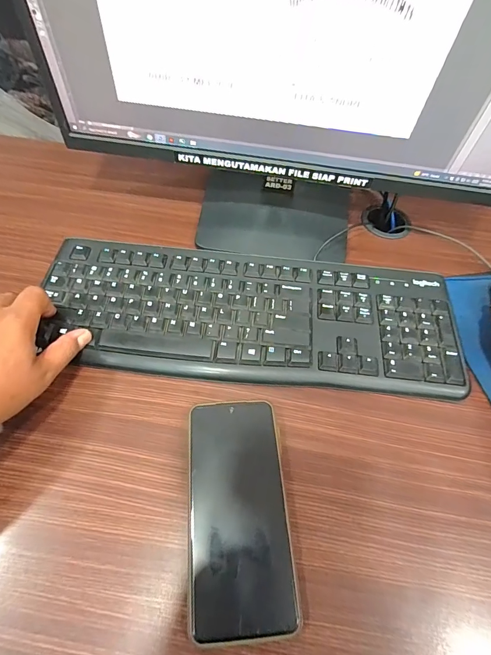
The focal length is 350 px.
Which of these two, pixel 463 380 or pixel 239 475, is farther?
pixel 463 380

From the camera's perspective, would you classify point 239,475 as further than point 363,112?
No

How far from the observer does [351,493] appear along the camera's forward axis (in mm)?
300

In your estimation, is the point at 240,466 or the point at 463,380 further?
the point at 463,380

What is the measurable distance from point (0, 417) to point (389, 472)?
1.033 feet

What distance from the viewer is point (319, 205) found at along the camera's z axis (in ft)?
1.55

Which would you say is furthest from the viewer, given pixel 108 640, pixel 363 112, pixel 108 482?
pixel 363 112

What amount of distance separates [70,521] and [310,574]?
0.19 metres

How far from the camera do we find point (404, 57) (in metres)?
0.29

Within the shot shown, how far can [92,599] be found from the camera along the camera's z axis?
255 mm

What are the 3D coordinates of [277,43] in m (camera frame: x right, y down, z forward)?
(0.027, -0.245, 0.298)

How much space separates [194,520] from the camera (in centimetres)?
27.1

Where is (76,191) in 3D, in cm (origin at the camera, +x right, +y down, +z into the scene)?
(-23.3, -18.6, 47.3)

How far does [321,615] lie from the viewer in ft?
0.84

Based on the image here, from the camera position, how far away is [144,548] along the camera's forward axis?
27.3 cm

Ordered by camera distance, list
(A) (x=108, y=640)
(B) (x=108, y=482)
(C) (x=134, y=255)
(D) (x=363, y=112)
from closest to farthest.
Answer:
1. (A) (x=108, y=640)
2. (B) (x=108, y=482)
3. (D) (x=363, y=112)
4. (C) (x=134, y=255)

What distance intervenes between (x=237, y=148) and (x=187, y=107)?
65 millimetres

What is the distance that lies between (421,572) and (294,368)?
183mm

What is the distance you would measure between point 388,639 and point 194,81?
1.595 ft

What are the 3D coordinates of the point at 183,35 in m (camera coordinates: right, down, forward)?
(-0.055, -0.257, 0.303)

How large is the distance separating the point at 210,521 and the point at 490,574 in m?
0.22

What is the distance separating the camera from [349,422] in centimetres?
33.4

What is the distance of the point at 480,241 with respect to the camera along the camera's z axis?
0.46 m
